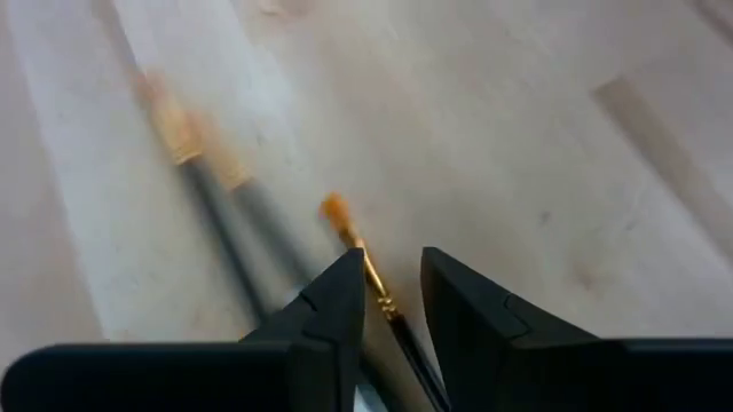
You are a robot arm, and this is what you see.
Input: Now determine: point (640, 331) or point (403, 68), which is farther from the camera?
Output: Point (403, 68)
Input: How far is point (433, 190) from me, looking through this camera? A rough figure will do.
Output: About 0.12 metres
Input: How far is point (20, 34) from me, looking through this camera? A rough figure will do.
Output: About 0.16 metres
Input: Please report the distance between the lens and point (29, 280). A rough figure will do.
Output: About 0.13 metres
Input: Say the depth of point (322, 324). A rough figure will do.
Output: About 0.06 metres
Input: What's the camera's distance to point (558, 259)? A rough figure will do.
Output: About 0.11 metres
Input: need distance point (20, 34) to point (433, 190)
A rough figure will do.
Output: About 0.19 metres
